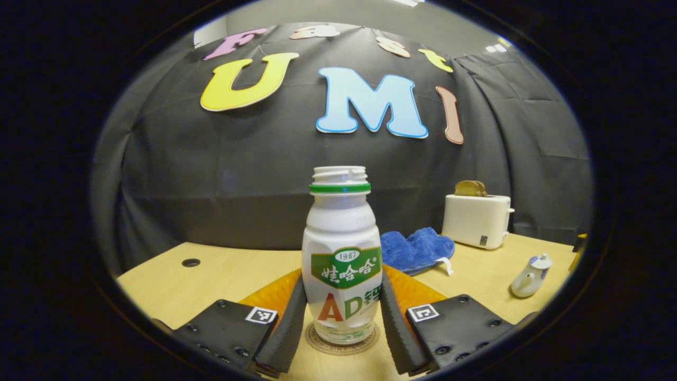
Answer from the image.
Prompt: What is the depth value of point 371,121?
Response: 479 mm

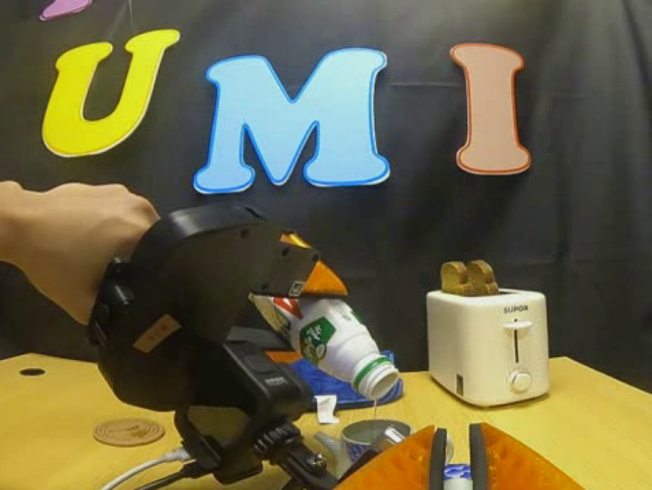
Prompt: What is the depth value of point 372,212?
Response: 779 mm

